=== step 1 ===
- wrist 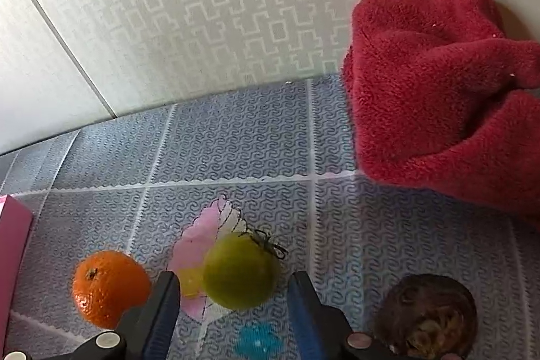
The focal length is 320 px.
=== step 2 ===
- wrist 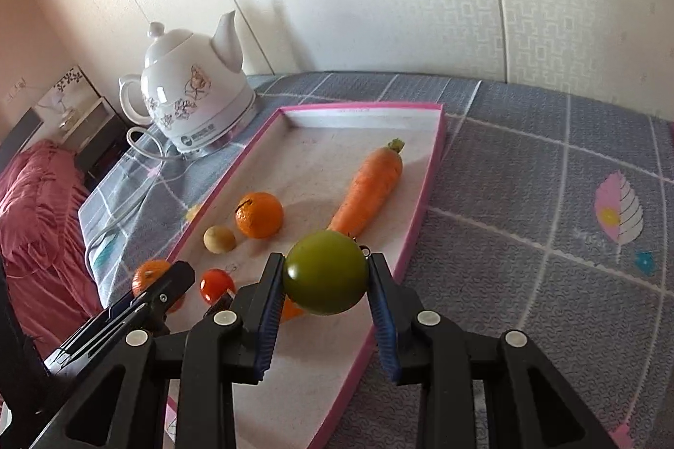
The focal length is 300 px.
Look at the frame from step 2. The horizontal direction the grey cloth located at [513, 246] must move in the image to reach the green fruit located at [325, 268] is left.
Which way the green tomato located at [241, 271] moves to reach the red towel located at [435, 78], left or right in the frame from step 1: right.
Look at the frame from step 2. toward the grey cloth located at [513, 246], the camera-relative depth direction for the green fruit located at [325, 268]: farther
